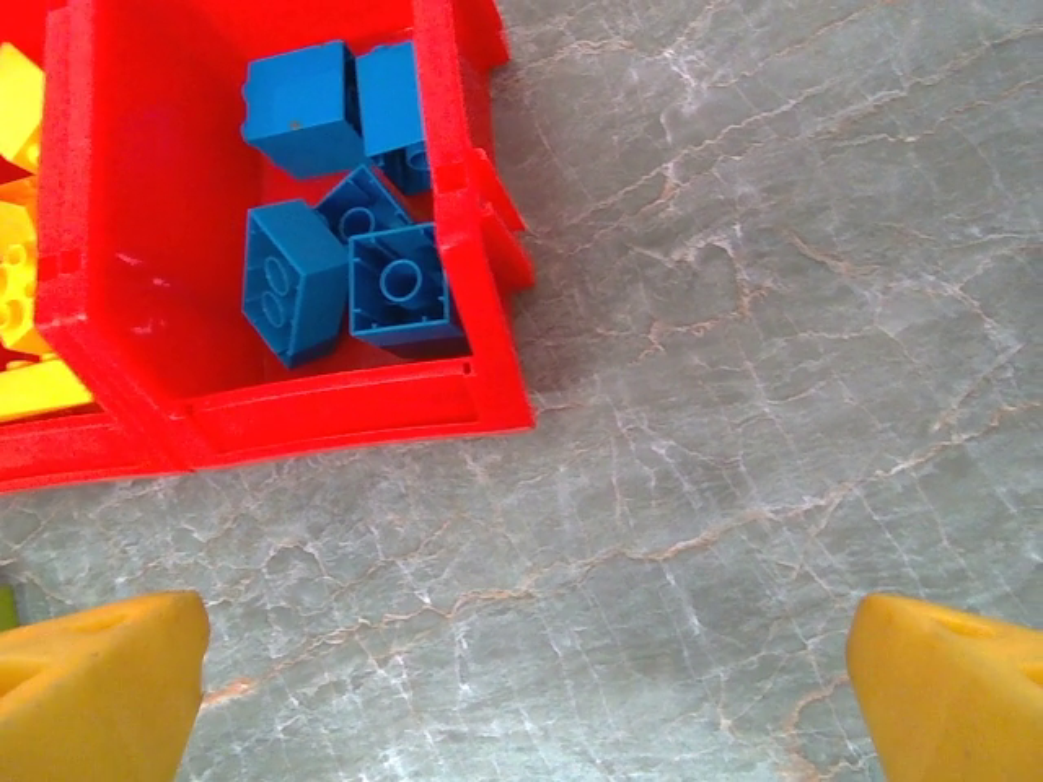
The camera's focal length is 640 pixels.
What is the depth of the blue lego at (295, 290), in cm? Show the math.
True size ≈ 5.5 cm
Endpoints: (291, 367), (301, 201)
Size in the image = sqrt((301 - 291)^2 + (367 - 201)^2) = 166 px
Depth = focal length * true size / size in the image = 640 * 5.5 / 166 = 21.2 cm
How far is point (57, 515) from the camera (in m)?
0.26
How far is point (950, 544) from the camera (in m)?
0.18
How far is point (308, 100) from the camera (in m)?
0.22
